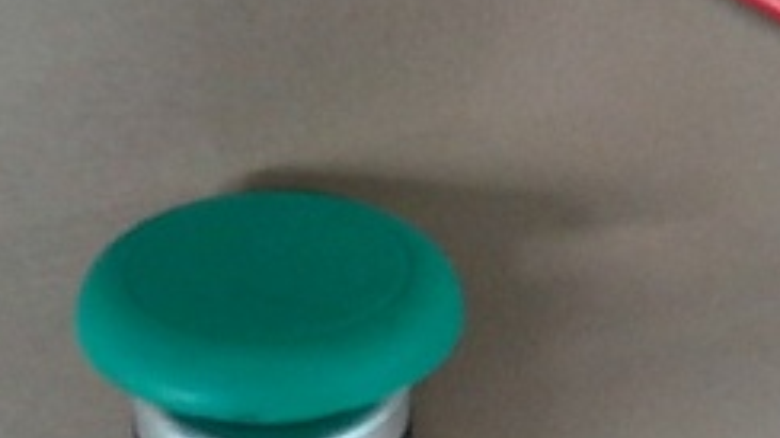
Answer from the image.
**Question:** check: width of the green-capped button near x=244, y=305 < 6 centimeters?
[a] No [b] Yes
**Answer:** [b]

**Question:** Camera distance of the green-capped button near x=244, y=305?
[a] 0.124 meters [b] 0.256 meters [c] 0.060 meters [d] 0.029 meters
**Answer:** [a]

